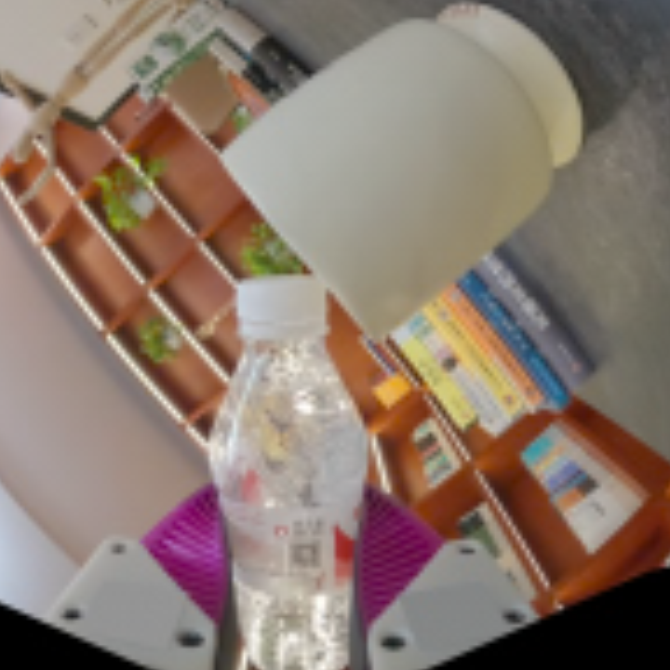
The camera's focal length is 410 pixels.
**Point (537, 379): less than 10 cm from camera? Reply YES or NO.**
NO

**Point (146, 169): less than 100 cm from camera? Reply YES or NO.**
NO

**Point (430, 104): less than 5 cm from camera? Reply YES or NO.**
NO

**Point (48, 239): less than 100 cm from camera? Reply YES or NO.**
NO

